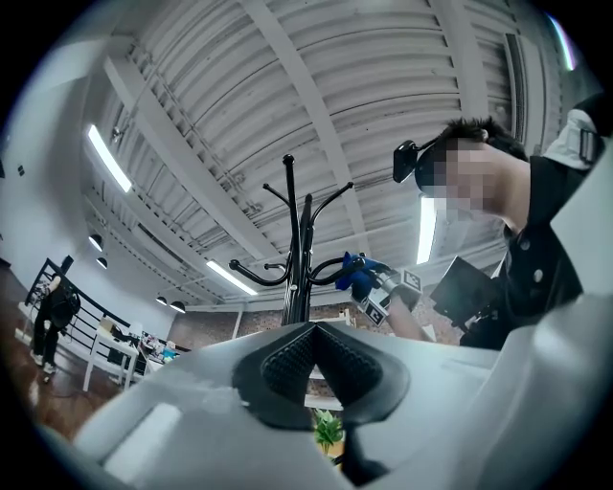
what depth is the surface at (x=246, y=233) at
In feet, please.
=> 6.9
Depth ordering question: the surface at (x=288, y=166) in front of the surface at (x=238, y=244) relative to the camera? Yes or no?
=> yes
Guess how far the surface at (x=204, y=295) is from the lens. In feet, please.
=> 13.9
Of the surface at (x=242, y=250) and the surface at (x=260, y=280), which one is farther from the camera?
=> surface at (x=242, y=250)
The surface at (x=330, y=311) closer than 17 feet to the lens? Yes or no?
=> yes
